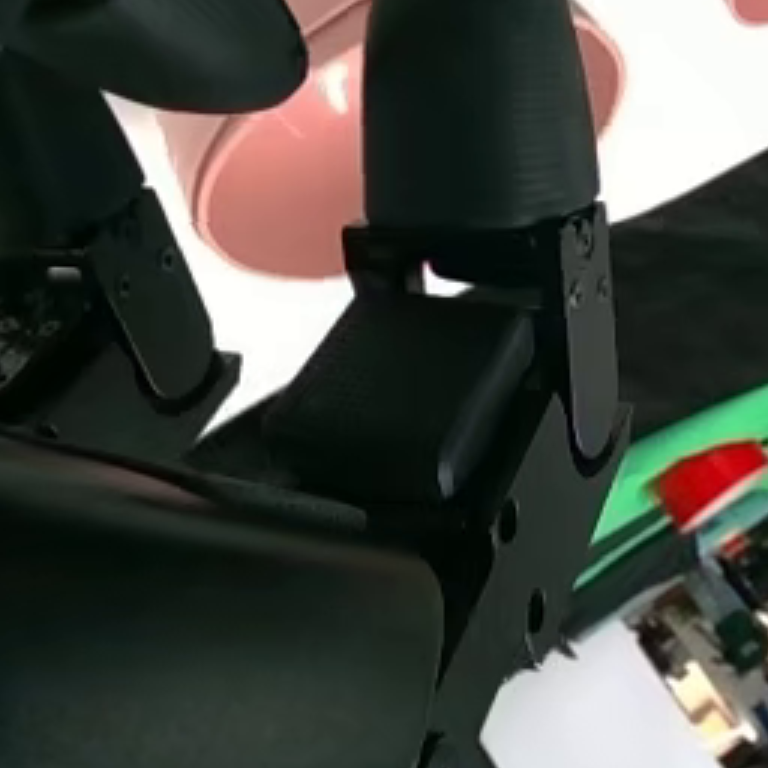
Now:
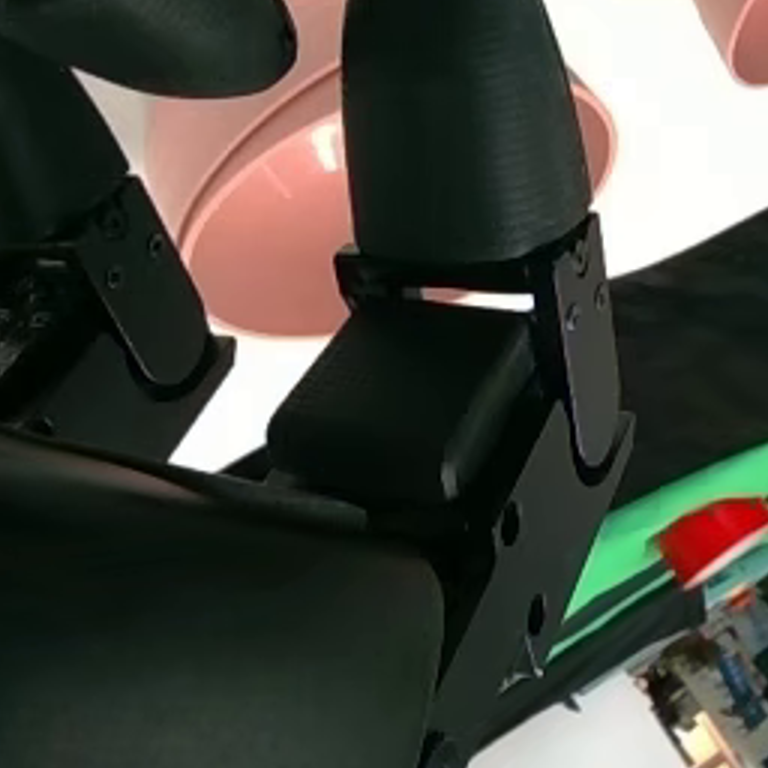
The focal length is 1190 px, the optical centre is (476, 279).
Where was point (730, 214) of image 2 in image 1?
[724, 158]
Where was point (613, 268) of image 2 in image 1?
[614, 218]
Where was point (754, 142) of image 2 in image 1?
[754, 81]
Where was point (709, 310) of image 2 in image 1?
[701, 257]
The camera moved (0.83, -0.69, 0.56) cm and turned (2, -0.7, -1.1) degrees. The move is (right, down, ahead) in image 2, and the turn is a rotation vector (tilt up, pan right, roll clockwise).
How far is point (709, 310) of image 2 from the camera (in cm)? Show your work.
Same point in image 1: (701, 257)
Lens distortion: small
Corrected for the turn = (701, 257) rotated by (-2, 0.7, 1.1) degrees = (716, 303)
Disparity in x = 716 - 709 = 7 px, too small to triangulate
Depth ≈ 100.3 cm
